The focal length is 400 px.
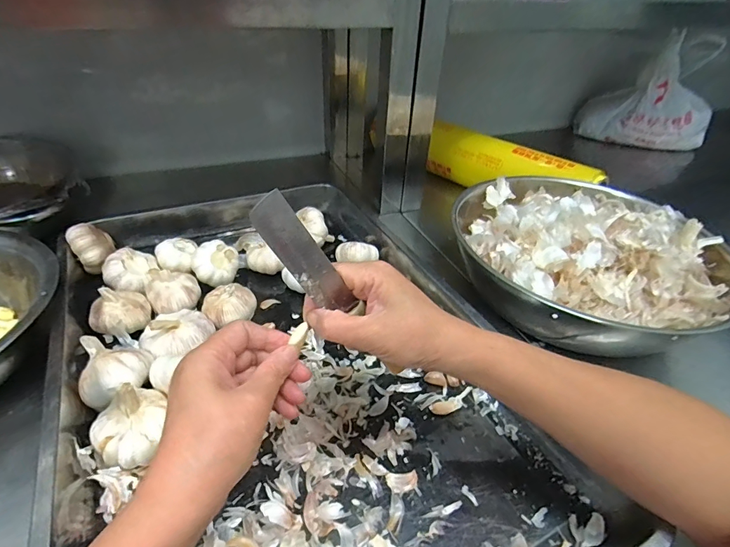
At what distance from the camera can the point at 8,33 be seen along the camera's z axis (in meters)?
0.85

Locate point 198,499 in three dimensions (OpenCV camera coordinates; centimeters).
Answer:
(-8.4, 11.4, 19.2)

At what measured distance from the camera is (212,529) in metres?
0.28

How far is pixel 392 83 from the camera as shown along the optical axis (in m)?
0.57

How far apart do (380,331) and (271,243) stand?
0.09m

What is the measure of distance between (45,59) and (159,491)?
113.3 centimetres

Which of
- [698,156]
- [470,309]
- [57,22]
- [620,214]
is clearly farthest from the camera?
[698,156]

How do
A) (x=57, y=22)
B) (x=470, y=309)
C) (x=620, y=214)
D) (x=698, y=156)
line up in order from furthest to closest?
(x=698, y=156) > (x=57, y=22) > (x=620, y=214) > (x=470, y=309)

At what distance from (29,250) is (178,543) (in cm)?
39.1

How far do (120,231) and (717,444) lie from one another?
2.108ft

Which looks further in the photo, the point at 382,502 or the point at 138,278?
the point at 138,278

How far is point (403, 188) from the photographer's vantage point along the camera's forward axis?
68.1 cm

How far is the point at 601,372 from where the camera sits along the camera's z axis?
280mm

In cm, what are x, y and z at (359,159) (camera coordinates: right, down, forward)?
(-1.5, -25.4, 90.5)

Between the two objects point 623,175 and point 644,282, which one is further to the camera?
point 623,175

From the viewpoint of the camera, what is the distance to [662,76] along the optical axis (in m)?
1.02

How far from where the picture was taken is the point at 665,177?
111.5 centimetres

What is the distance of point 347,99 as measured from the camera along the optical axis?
83.9 centimetres

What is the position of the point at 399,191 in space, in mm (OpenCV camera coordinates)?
(57, -138, 680)

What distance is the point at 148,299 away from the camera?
0.44 m

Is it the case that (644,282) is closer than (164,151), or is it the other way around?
(644,282)

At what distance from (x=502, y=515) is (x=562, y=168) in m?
0.55

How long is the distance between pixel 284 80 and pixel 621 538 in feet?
4.13
